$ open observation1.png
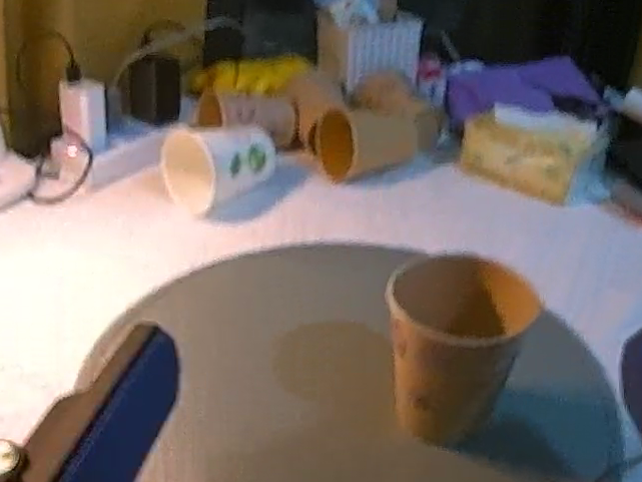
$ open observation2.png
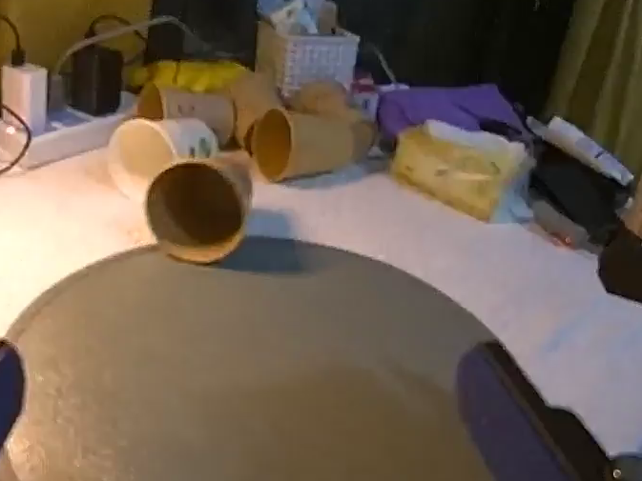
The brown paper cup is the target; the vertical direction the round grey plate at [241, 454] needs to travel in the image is up.
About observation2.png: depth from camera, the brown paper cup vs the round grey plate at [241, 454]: farther
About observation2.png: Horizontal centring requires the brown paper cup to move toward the right.
